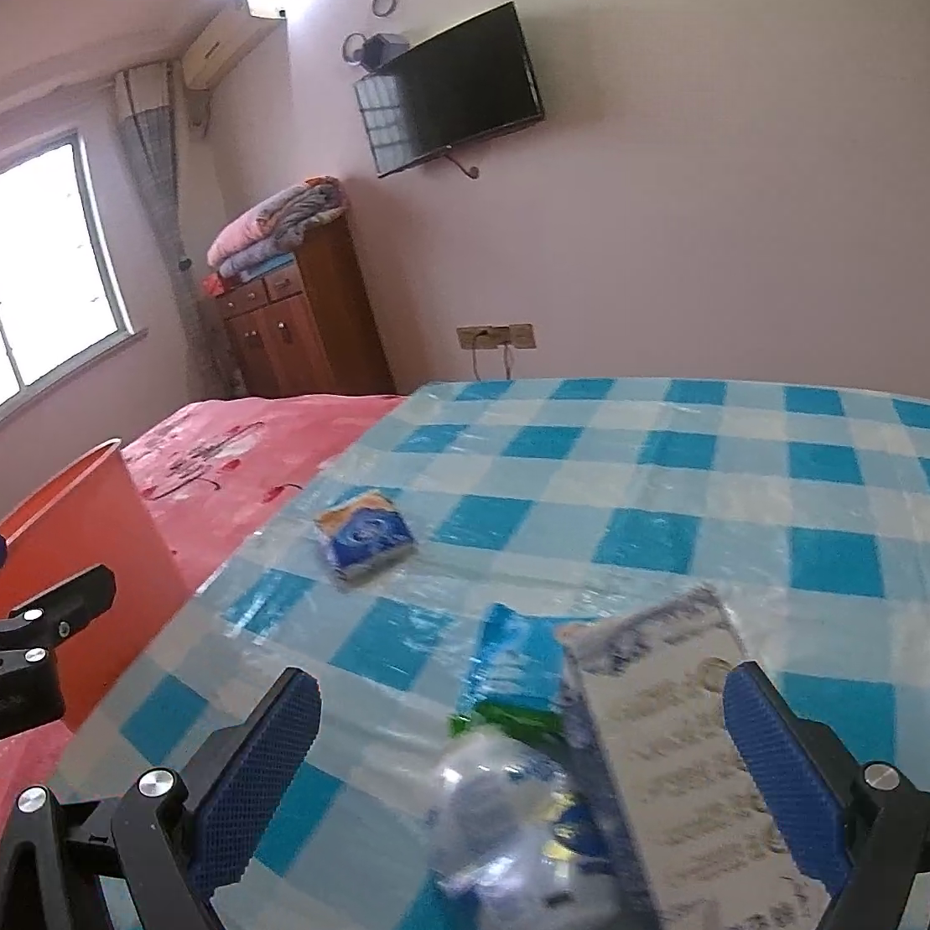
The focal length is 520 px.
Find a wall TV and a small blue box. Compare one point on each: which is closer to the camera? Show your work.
Wall TV: pixel (465, 92), depth ~ 114.3 cm
Small blue box: pixel (368, 534), depth ~ 33.2 cm
Compare the depths: 33.2 < 114.3
Closer to the camera: small blue box
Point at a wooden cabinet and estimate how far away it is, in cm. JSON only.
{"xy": [297, 319], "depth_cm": 189.6}
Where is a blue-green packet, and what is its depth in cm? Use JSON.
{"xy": [515, 671], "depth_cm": 20.7}
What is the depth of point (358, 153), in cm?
157.1
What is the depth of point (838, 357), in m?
1.186
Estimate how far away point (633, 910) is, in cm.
14.0
